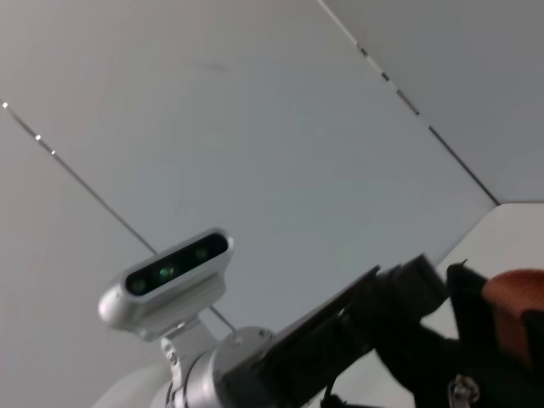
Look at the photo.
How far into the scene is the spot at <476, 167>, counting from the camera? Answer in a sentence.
The spot at <476, 167> is at a depth of 76.9 centimetres.

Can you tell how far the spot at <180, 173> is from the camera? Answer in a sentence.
The range from the camera to the spot at <180, 173> is 71.3 centimetres.

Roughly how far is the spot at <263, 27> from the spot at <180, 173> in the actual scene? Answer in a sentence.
The Euclidean distance from the spot at <263, 27> to the spot at <180, 173> measures 23.7 centimetres.

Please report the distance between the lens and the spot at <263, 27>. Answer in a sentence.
The depth at the spot at <263, 27> is 73.1 centimetres.

